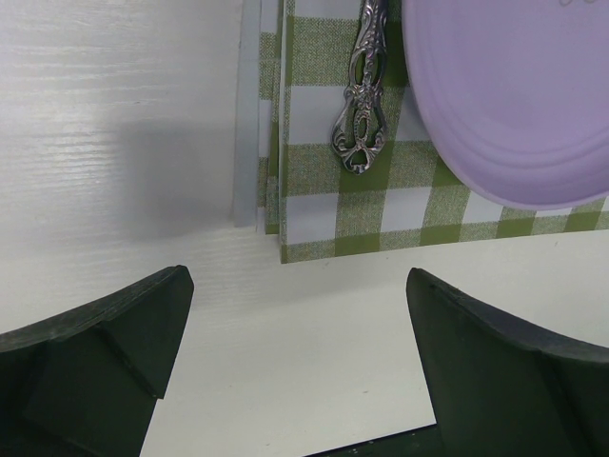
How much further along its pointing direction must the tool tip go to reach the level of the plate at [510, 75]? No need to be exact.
~7 centimeters

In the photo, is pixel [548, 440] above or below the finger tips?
Below

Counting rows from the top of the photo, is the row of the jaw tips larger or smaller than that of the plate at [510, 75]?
Larger

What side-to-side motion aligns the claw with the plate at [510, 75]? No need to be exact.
Right by 9 centimeters

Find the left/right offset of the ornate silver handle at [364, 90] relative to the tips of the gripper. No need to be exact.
Right by 3 centimeters

